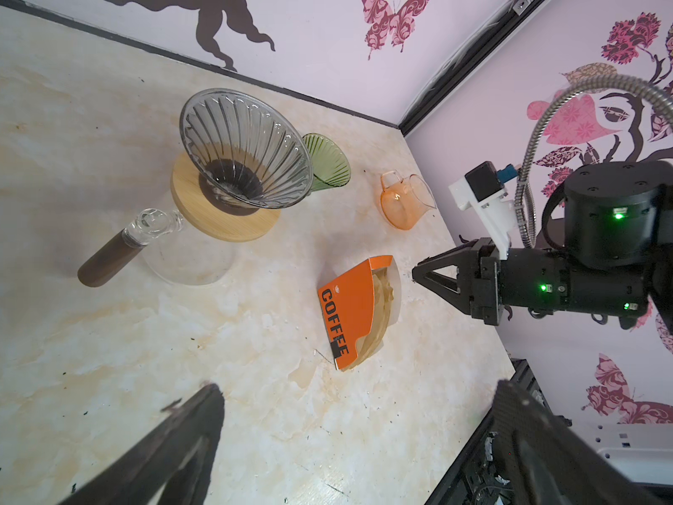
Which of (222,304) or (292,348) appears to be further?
(292,348)

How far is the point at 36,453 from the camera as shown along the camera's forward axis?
236mm

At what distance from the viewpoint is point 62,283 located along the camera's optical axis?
0.280 m

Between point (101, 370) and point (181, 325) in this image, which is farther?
point (181, 325)

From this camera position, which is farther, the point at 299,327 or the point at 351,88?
the point at 351,88

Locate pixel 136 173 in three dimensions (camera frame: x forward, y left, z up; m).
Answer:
(0.356, 0.239, 0.090)

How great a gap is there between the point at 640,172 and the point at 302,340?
378mm

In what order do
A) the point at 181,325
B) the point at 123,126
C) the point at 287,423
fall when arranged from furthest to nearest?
the point at 123,126 > the point at 287,423 > the point at 181,325

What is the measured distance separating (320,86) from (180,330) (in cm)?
58.2

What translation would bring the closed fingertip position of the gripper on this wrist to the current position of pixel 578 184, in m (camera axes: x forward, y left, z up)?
(0.113, -0.188, 0.098)

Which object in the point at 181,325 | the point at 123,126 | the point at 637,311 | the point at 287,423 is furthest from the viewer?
the point at 123,126

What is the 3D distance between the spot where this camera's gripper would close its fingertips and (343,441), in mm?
327

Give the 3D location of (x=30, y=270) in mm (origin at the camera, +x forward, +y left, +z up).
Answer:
(272, 269, -15)

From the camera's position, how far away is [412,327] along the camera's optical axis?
528mm

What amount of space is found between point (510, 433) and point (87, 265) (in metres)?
0.318

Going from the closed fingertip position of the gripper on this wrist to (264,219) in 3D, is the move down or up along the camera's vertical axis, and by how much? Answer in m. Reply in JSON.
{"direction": "up", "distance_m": 0.078}

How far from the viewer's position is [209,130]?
9.43 inches

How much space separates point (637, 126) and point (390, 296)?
624mm

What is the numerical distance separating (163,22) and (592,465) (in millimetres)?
632

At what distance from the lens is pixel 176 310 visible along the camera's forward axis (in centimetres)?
32.3

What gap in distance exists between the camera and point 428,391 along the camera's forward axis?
0.485 metres

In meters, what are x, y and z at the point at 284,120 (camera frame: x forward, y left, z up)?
(0.266, 0.048, 0.117)

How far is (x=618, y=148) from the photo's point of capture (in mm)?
536

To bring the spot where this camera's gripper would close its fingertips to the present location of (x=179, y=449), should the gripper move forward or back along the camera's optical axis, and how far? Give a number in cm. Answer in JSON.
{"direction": "back", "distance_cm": 1.8}

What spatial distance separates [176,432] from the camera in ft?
0.251

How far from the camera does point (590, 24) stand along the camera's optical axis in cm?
54.4

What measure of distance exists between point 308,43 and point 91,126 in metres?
0.413
